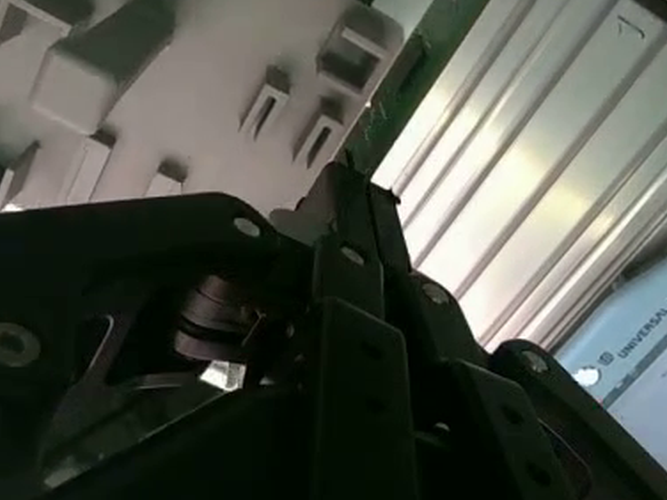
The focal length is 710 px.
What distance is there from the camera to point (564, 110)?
0.430 metres

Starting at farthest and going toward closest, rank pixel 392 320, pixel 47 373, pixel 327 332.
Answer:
pixel 392 320 → pixel 327 332 → pixel 47 373

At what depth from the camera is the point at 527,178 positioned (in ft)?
1.478

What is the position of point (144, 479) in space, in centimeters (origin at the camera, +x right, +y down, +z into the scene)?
(-1.9, 2.3, 6.9)

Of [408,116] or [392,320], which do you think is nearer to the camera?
[392,320]

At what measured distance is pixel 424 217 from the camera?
18.21 inches

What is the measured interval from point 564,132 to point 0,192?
0.339 m

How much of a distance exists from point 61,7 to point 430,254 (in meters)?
0.271

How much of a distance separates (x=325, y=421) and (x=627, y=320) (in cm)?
43.1

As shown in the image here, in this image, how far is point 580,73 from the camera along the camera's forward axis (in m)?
0.418

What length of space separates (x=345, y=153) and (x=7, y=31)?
0.276m

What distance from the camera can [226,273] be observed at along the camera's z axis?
10.9cm

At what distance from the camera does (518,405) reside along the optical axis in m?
0.101

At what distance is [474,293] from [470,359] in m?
0.382

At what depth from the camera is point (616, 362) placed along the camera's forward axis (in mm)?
481

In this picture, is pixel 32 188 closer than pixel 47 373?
No

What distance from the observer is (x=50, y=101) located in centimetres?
27.2

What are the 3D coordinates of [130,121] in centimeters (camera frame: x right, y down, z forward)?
(-12.2, -7.7, 41.9)

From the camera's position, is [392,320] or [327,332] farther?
[392,320]

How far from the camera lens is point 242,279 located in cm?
11.2

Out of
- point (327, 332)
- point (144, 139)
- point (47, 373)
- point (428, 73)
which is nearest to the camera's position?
point (47, 373)

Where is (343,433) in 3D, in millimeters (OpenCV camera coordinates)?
(1, 20, 79)

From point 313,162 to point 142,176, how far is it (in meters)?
0.110
